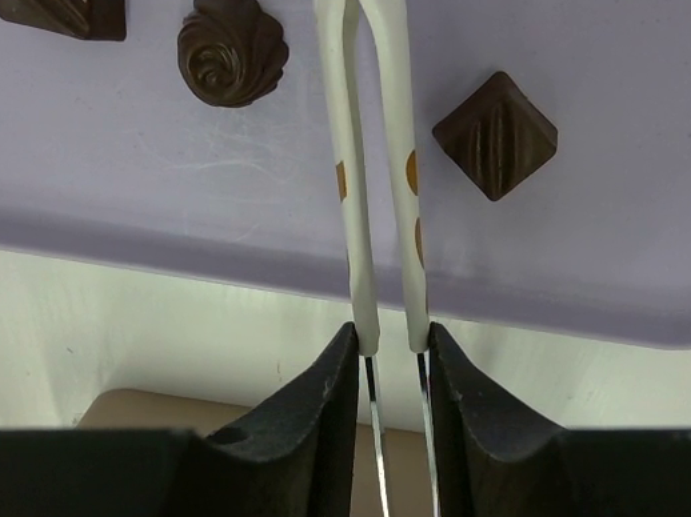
[INFO] the dark square chocolate at (495, 136) L/R: right
[INFO] the dark square chocolate at (495, 136) distance to camera (cm): 14
[INFO] the round swirled chocolate at (234, 52) lateral side: left
